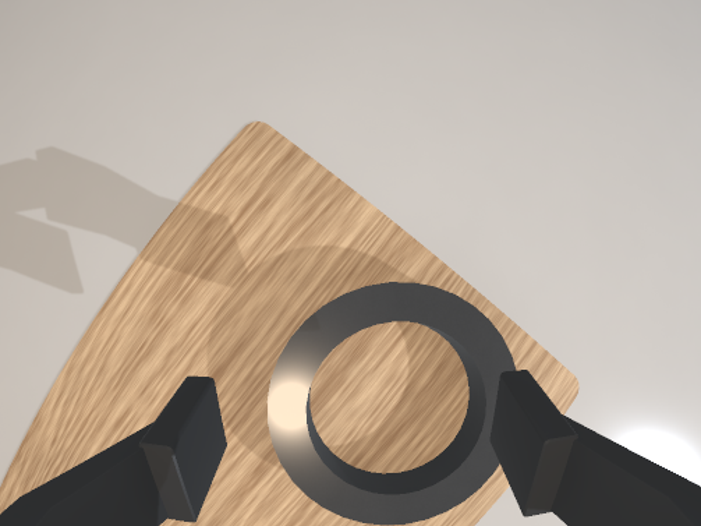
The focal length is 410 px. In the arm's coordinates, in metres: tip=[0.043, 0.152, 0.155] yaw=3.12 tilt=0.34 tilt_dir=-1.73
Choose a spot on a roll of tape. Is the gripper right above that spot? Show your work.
Roll of tape: at (407, 486)
Spot straight below the gripper: (349, 374)
Offset right in the picture ≈ 0.024 m
Offset up in the picture ≈ -0.049 m
Picture right, in the arm's axes = (cos(yaw), sin(yaw)) = (cos(3.12), sin(3.12)) = (-1.000, 0.022)
Picture up, in the arm's axes = (-sin(yaw), cos(yaw)) = (-0.022, -1.000)
Move = offset right × picture right + offset up × picture up = 0.024 × (-1.000, 0.022) + (-0.049) × (-0.022, -1.000) = (-0.023, 0.050) m
Target = tip + move = (0.043, 0.152) + (-0.023, 0.050) = (0.020, 0.202) m
Length of the move = √((-0.023)² + 0.050²) = 0.055 m
Lined up (within 0.02 m)? 0.055 ≥ 0.02, so no
